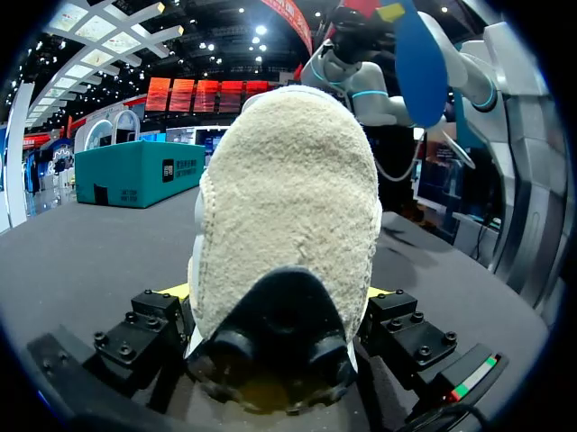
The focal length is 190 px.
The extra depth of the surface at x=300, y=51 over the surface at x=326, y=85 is 379 centimetres.
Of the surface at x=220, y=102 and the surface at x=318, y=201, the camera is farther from the surface at x=220, y=102.
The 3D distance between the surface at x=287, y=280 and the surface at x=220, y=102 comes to 689 centimetres.
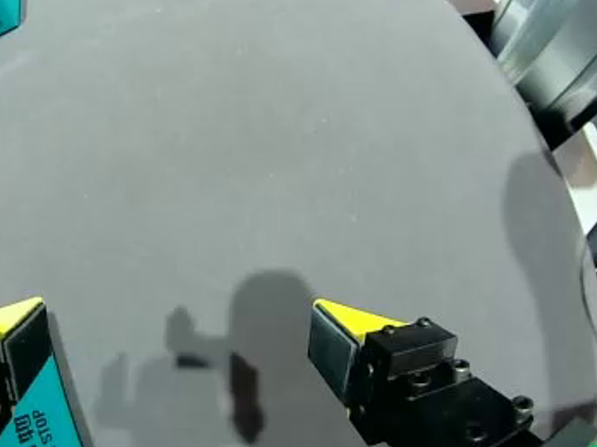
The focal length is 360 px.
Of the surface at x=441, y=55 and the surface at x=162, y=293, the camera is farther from the surface at x=441, y=55.
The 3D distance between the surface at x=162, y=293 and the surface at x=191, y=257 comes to 4 centimetres.
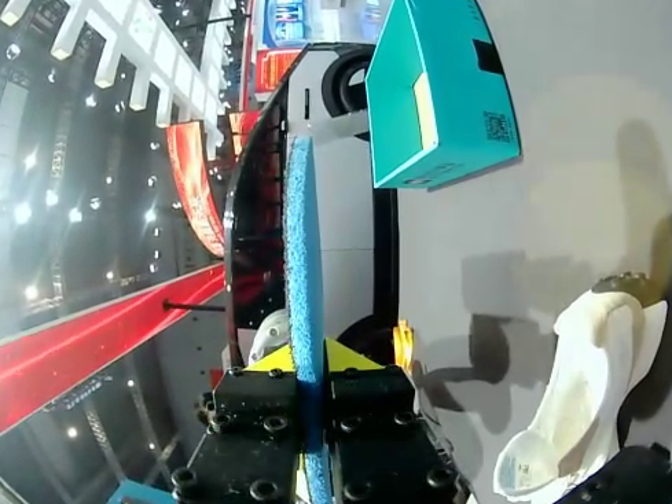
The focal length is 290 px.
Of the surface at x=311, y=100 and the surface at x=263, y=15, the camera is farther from the surface at x=263, y=15.
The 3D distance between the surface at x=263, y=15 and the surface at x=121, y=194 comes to 594 centimetres.
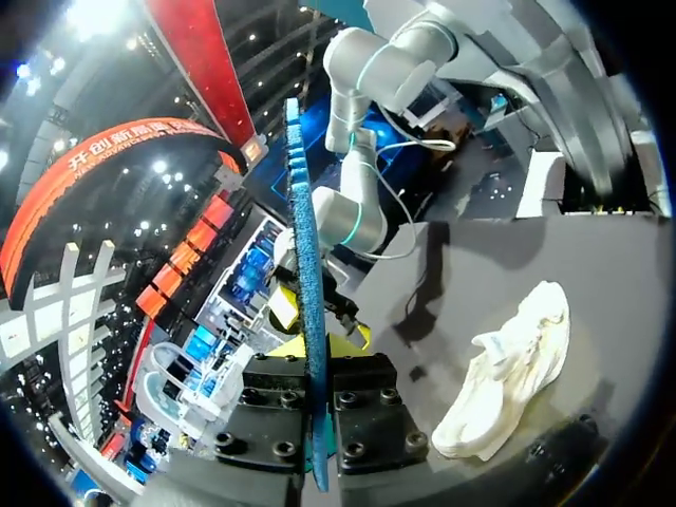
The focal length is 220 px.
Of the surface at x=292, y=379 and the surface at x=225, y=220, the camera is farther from the surface at x=225, y=220.
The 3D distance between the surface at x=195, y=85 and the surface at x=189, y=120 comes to 130 centimetres.
